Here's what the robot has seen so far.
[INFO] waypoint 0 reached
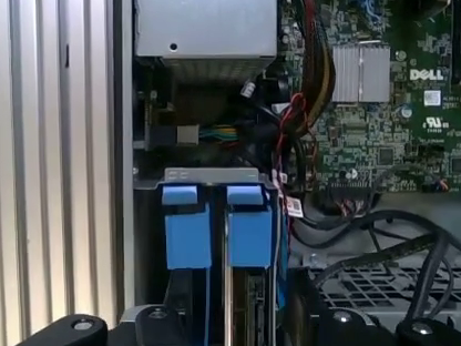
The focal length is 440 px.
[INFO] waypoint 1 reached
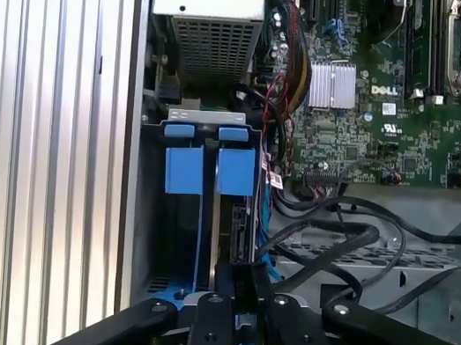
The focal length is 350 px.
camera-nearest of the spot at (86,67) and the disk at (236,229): the disk at (236,229)
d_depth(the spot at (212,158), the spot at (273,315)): 0.109 metres
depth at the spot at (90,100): 0.344 metres
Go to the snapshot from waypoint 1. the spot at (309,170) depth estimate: 0.340 metres
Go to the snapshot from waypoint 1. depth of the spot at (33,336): 0.327 metres
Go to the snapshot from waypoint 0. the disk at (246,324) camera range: 0.220 metres
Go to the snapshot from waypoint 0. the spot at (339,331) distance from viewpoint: 0.111 metres
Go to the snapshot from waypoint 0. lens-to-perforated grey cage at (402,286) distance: 0.322 metres
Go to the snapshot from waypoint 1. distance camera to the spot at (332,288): 0.258 metres
